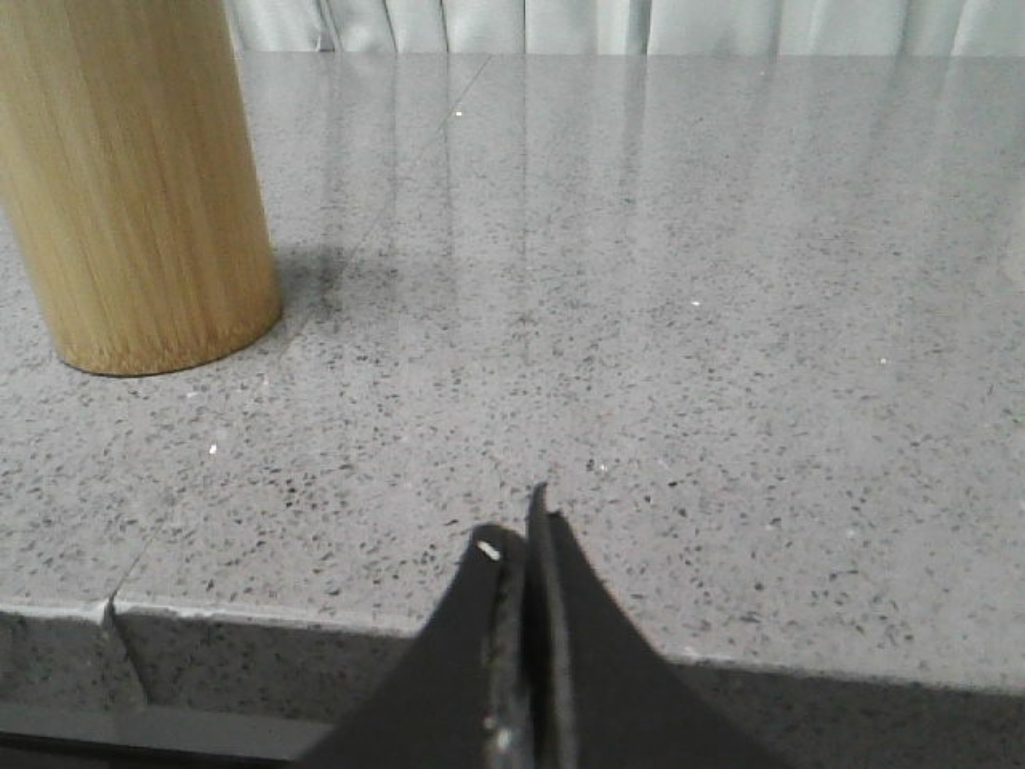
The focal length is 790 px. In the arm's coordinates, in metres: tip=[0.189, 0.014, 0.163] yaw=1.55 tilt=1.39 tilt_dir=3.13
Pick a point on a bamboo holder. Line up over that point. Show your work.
Bamboo holder: at (130, 178)
Where the gripper would land: below the image
Offset right in the image ≈ -0.115 m
Offset up in the image ≈ 0.149 m
Image right, in the arm's axes = (cos(yaw), sin(yaw)) = (cos(1.55), sin(1.55)) = (0.021, 1.000)
Image up, in the arm's axes = (-sin(yaw), cos(yaw)) = (-1.000, 0.021)
Move = offset right · image right + offset up · image up = -0.115 · (0.021, 1.000) + 0.149 · (-1.000, 0.021) = (-0.151, -0.112) m
New position = tip + move = (0.189, 0.014) + (-0.151, -0.112) = (0.038, -0.098) m
Length of the move = √((-0.151)² + (-0.112)²) = 0.188 m
Lined up to begin with (within 0.02 m)? 0.188 ≥ 0.02, so no
